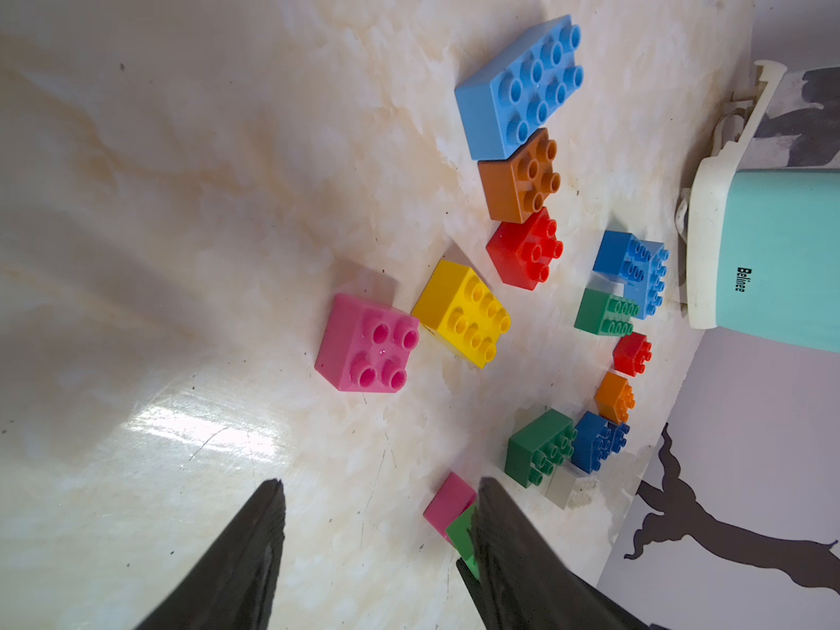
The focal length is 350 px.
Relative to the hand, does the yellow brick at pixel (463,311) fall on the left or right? Right
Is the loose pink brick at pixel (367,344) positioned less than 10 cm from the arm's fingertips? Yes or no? Yes
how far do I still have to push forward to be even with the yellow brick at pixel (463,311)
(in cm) 7.8 cm
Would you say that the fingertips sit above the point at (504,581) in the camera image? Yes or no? Yes
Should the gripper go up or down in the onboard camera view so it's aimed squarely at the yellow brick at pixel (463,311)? Up
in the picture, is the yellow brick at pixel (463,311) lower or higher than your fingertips Higher
